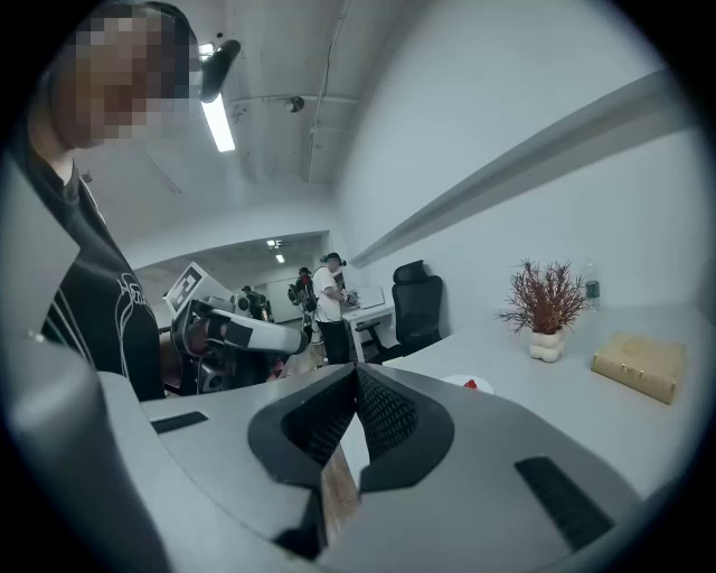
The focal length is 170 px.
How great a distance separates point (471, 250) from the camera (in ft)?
3.024

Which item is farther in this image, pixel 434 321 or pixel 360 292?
pixel 360 292

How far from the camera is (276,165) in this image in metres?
2.310

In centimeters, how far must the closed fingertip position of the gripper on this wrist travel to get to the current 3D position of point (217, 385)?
18.6

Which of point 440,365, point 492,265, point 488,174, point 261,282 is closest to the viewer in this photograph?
point 440,365

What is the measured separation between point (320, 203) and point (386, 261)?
178.4 cm

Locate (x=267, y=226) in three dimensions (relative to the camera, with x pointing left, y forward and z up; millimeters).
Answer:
(1469, 2496, 935)

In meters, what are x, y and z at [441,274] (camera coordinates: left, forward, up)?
(-0.628, 1.197, 0.069)

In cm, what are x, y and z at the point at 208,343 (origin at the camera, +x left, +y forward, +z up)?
(17.3, 15.3, -6.9)

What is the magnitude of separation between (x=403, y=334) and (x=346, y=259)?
176.0 centimetres

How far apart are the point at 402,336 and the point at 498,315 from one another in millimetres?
828

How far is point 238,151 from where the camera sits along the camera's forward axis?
5.732 ft

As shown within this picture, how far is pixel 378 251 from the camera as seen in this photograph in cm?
204.5

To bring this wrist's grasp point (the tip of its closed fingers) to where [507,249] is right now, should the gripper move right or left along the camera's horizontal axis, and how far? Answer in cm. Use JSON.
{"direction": "right", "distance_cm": 78.9}

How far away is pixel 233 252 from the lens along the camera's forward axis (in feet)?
13.729

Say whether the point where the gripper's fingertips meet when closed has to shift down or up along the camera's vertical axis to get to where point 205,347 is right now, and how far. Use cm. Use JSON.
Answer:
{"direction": "down", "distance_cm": 2.2}

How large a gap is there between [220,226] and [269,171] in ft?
4.044

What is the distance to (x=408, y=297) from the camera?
1.427m

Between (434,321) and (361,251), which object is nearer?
(434,321)

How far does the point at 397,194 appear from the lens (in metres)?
1.249

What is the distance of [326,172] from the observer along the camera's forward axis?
8.612 feet

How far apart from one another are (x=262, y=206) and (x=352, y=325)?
2.444m

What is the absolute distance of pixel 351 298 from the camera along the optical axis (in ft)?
7.022

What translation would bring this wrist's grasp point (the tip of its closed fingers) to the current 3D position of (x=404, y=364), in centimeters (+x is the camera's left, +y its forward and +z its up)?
(-17.2, 45.0, -23.3)

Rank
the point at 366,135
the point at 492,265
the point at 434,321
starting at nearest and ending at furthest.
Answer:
the point at 492,265, the point at 434,321, the point at 366,135

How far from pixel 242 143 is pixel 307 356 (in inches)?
138.56

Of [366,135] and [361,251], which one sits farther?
[361,251]
